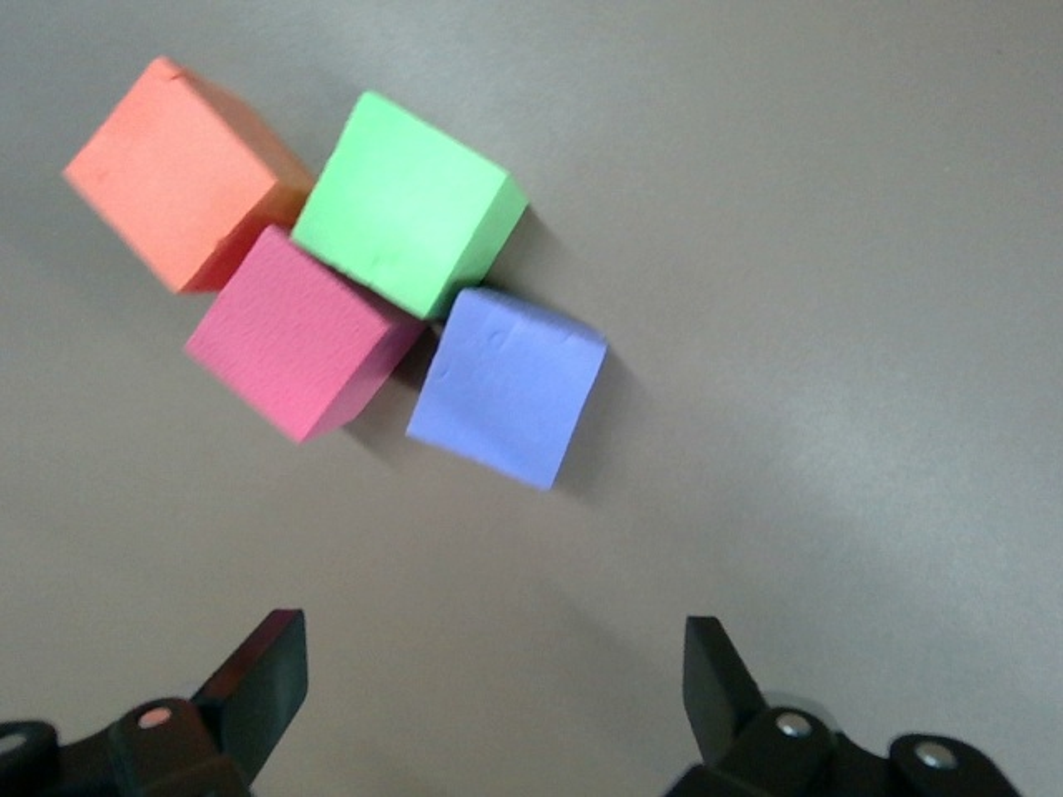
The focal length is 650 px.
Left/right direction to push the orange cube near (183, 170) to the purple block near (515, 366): right.
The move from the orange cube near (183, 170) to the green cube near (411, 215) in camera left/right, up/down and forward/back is 86 millimetres to the right, 19 millimetres down and 5 millimetres back.
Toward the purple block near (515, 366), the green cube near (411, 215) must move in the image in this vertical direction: down.
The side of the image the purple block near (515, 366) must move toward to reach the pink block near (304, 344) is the left.
